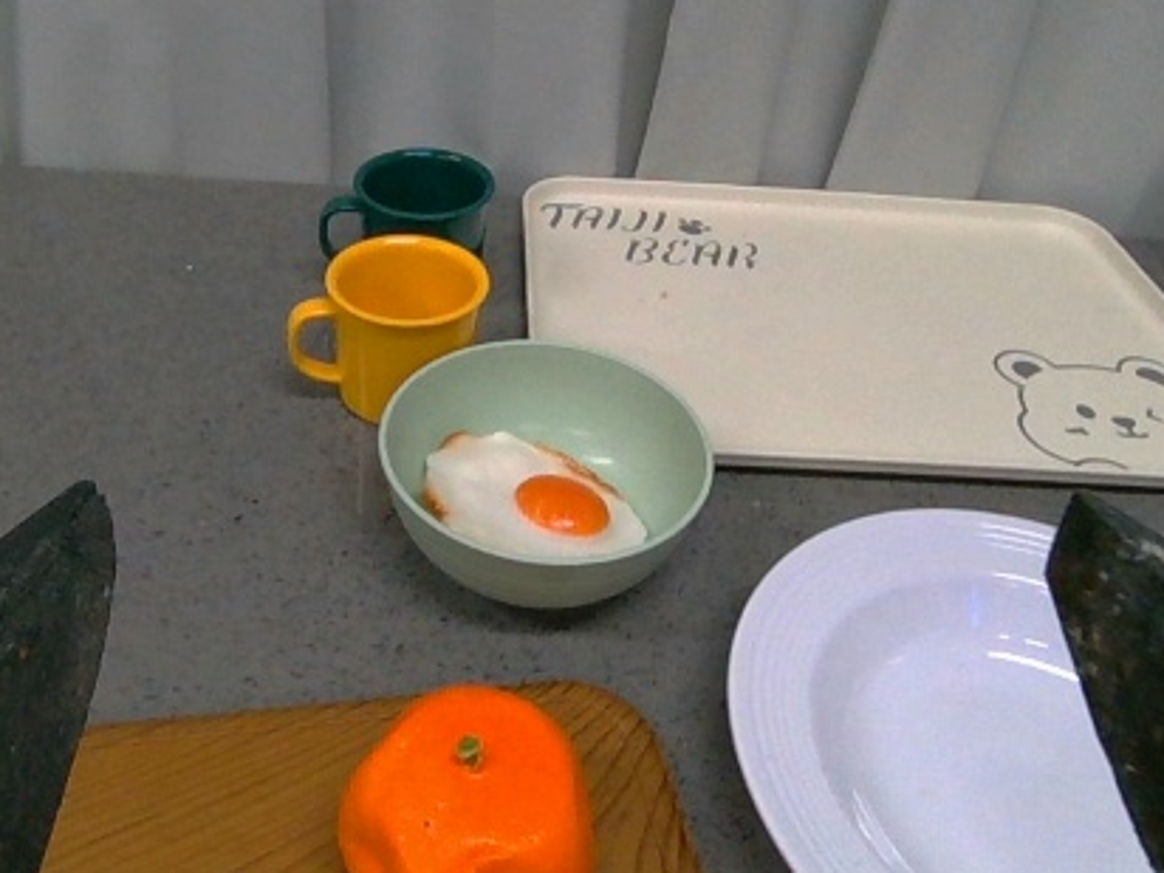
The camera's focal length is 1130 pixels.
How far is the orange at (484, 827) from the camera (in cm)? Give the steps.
Actual span ≈ 7.1 cm
Endpoints: (340, 827), (594, 827)
Span in the image = 594 − 340 = 254 px
Distance = focal length × actual span ÷ span in the image = 1130 × 7.1 ÷ 254 = 31.6 cm
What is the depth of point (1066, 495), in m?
0.532
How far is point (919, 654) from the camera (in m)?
0.430
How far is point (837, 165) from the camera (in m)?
0.729
